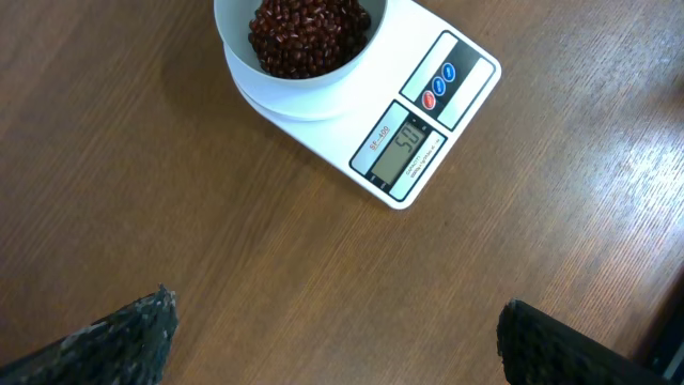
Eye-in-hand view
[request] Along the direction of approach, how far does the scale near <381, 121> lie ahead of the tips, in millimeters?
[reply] Around 215 millimeters forward.
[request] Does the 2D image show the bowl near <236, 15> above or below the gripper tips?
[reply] The bowl near <236, 15> appears above the gripper tips in the 2D image.
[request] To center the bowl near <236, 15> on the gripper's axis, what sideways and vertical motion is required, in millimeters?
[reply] Move the gripper 80 millimeters left and 78 millimeters up.
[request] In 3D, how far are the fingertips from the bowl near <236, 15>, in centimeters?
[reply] 24.9 centimeters.
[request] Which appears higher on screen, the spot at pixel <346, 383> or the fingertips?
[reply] In the picture, the fingertips appear higher than the spot at pixel <346, 383>.
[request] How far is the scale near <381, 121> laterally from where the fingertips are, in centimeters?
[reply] My estimate is 3.2 centimeters right.
